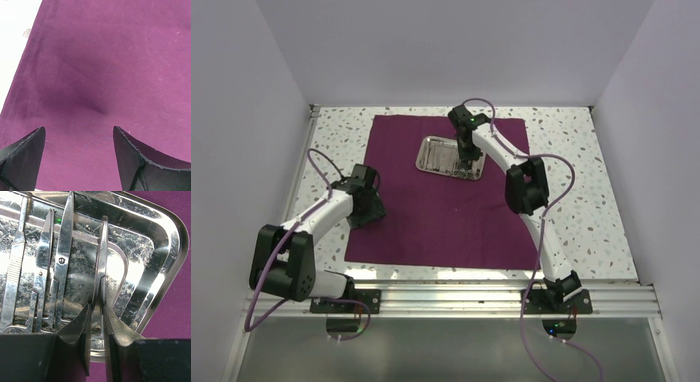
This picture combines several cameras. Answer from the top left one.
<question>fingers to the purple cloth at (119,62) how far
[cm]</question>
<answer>I'd put it at 6.9 cm.</answer>
